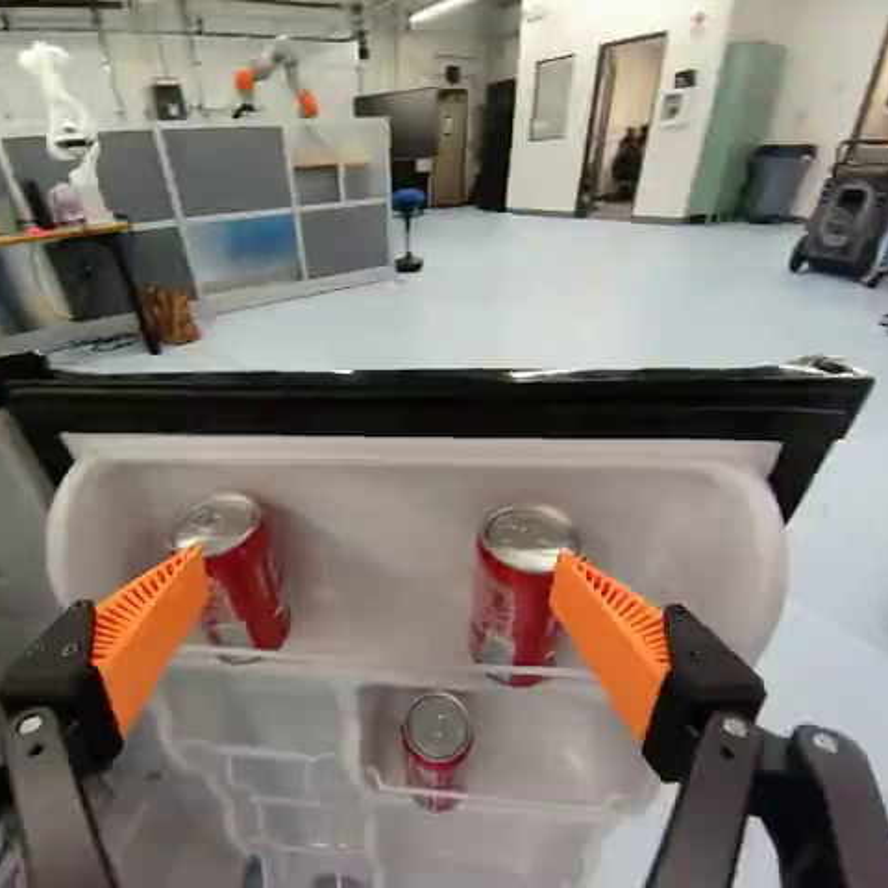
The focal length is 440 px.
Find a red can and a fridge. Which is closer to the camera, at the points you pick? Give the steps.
Red can: pixel (246, 615), depth ≈ 26.5 cm
Fridge: pixel (0, 491), depth ≈ 29.6 cm
Depths: 26.5 < 29.6
Closer to the camera: red can
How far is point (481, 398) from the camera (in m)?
0.21
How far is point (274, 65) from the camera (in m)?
2.94
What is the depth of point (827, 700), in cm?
83.1
